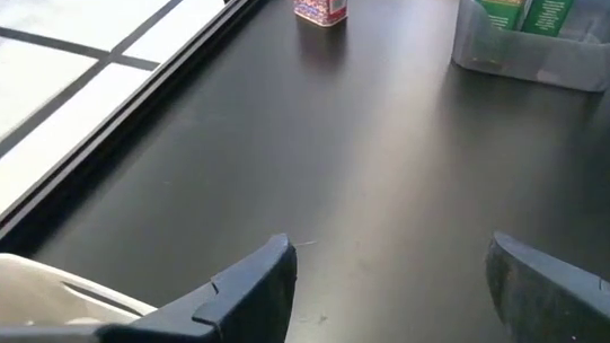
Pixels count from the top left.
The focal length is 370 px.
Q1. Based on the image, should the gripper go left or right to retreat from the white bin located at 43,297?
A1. right

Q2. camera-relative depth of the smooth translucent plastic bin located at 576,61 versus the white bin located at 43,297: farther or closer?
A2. farther

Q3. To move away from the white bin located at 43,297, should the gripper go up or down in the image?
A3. up

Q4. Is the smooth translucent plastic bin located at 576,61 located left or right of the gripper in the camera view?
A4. right

